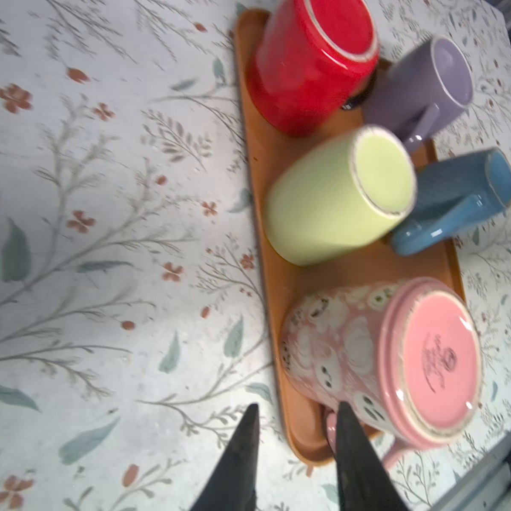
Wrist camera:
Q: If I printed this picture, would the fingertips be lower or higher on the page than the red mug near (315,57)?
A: lower
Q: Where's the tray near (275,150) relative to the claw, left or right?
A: left
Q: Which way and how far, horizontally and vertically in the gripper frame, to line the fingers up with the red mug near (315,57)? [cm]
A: right by 1.6 cm; up by 11.4 cm
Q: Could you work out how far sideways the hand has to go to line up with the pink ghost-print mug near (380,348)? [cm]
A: right by 4.3 cm
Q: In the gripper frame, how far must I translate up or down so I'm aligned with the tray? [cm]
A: up by 5.0 cm
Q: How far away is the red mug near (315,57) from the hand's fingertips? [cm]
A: 21.4 cm
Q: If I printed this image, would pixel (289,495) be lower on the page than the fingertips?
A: yes
